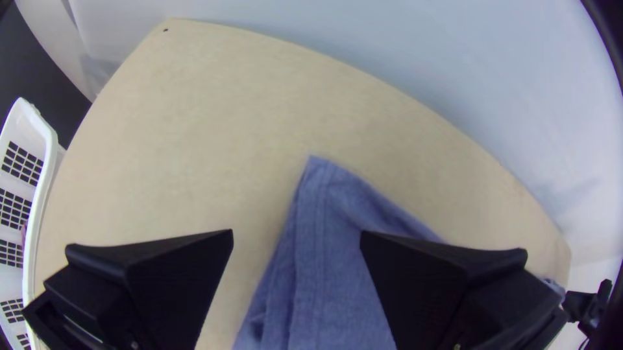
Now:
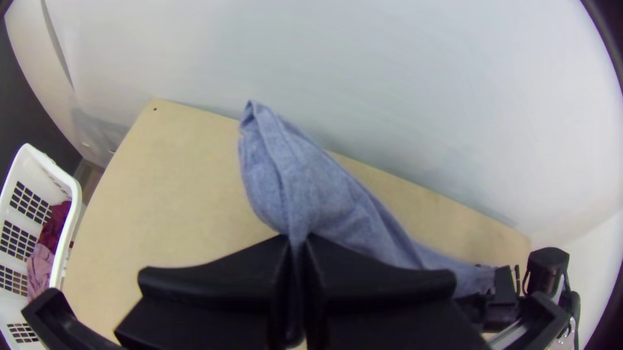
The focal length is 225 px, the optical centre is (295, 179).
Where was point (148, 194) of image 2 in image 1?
[136, 147]
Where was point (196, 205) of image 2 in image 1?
[211, 166]
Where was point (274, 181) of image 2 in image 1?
moved
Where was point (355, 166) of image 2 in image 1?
[451, 131]
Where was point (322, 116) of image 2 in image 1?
[419, 51]
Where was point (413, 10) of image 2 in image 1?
out of view
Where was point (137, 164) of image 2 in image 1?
[128, 102]
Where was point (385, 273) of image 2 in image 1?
on the gripper
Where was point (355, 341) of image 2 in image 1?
on the gripper
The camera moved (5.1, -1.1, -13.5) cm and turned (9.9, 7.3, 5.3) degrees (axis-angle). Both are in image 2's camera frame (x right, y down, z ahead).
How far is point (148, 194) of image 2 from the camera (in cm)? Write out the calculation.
Same point in image 1: (136, 147)
Lens distortion: too large to triangulate
Depth by eye ≈ 28.7 cm
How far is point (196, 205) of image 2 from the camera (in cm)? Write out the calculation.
Same point in image 1: (211, 166)
Lens distortion: too large to triangulate
Depth by eye ≈ 29.9 cm
